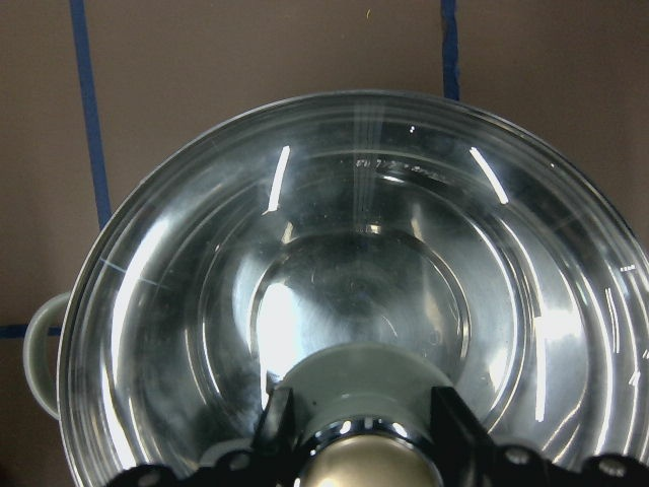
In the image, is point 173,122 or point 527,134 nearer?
point 527,134

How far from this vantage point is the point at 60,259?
1.109 ft

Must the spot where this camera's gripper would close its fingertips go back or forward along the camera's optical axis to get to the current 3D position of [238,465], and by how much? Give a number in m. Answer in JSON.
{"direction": "back", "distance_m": 0.050}

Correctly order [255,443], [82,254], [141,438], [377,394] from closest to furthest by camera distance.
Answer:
[255,443] → [377,394] → [141,438] → [82,254]

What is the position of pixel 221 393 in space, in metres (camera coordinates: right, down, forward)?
(-0.061, 0.086, 0.272)

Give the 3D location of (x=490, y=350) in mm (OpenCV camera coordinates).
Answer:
(94, 62, 272)

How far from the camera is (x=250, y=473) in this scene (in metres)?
0.11

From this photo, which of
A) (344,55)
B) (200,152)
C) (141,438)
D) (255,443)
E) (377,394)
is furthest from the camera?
(344,55)

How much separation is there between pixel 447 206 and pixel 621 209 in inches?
5.85

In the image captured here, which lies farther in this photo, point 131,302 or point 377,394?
point 131,302

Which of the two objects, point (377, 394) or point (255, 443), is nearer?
point (255, 443)

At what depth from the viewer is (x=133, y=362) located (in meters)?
0.21

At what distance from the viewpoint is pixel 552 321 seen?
0.760 feet

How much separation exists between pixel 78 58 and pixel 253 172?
7.93 inches

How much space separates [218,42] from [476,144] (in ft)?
0.66

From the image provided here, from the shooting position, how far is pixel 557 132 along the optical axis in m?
0.31

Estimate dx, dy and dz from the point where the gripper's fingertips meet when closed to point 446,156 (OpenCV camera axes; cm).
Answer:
(4.0, -9.5, 4.4)

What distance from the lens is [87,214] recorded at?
33.2cm

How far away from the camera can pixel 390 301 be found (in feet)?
0.92

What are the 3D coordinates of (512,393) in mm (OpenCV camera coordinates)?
(103, 83, 261)

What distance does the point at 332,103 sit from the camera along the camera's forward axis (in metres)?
0.19

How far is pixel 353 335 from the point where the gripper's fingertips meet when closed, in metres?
0.12

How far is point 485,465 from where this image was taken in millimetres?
107

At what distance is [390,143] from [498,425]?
17.2 cm

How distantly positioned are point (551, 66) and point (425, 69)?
0.08 metres

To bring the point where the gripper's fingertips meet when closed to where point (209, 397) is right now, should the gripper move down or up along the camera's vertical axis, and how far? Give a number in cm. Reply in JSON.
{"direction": "down", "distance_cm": 2.9}

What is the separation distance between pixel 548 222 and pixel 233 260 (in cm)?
16.0
